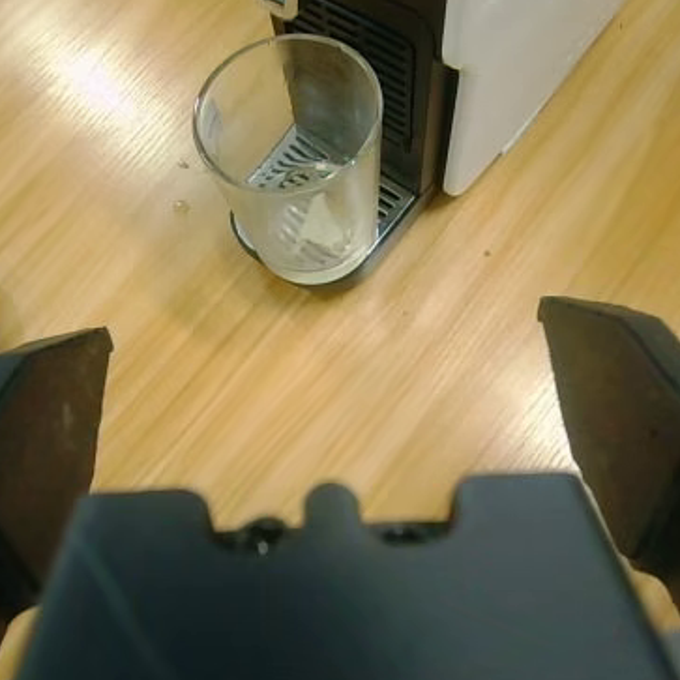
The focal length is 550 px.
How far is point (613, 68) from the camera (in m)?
0.328
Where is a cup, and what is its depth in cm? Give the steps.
Position in the image: (295, 216)
Edge pixels: (287, 36), (287, 278)
Apparent size = 278 - 36 = 242 px
Actual size ≈ 10.4 cm
Depth = focal length · actual size / apparent size = 550 · 10.4 / 242 = 23.6 cm
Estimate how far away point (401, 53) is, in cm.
21.4
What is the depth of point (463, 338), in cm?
29.0
